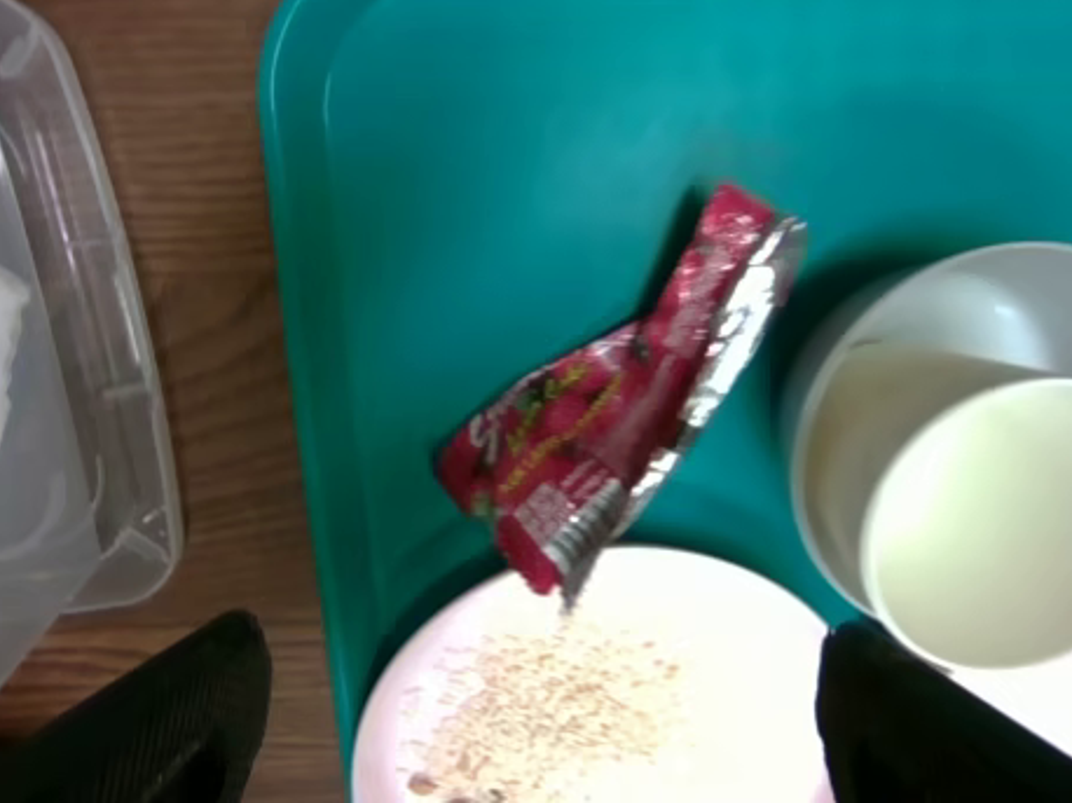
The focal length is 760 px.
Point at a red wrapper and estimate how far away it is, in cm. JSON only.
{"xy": [553, 464], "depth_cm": 23.8}
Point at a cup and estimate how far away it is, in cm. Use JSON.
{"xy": [1000, 474], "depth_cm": 18.1}
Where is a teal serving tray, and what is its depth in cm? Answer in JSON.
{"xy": [958, 104], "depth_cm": 23.9}
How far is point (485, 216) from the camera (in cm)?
23.8
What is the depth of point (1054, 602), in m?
0.189
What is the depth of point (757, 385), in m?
0.258
